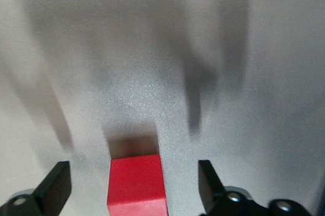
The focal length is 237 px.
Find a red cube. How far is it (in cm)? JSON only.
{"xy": [136, 188], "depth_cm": 14.0}
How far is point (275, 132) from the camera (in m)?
0.17
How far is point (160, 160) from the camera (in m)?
0.16
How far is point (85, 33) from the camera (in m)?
0.13
